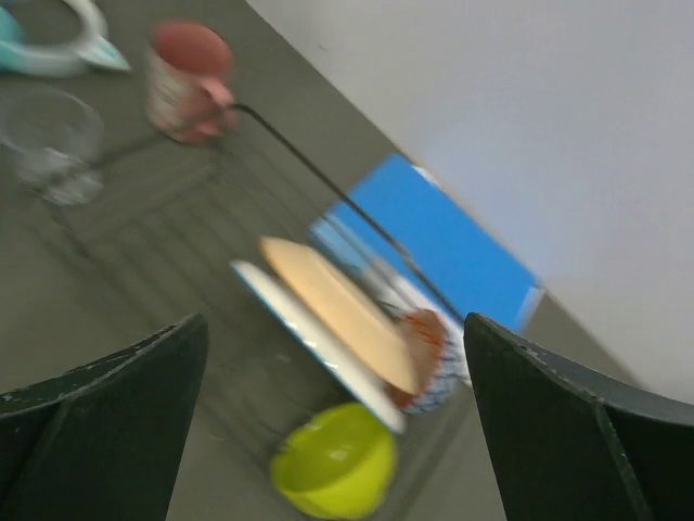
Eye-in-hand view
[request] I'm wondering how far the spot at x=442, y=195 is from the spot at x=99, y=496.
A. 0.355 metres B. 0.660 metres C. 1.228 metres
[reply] B
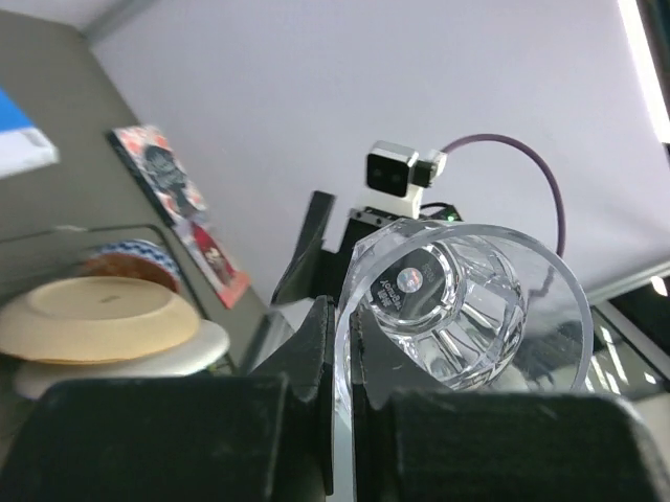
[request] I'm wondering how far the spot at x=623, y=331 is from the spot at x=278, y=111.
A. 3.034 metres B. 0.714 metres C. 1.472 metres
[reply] A
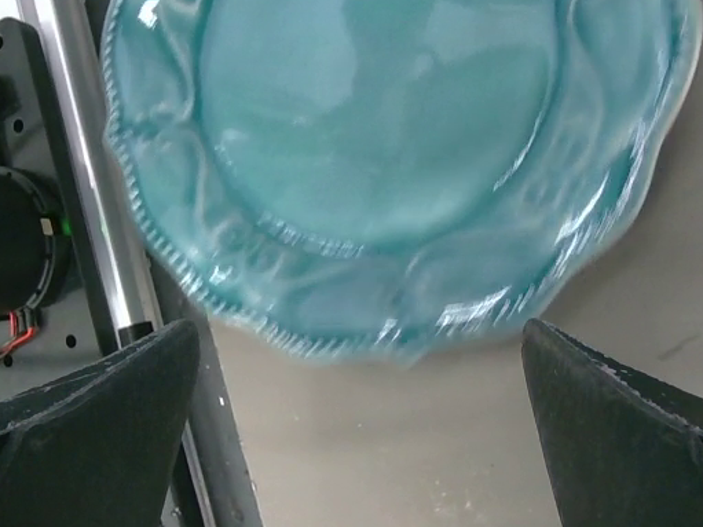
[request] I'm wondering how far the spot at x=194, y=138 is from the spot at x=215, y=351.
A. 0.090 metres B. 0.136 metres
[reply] A
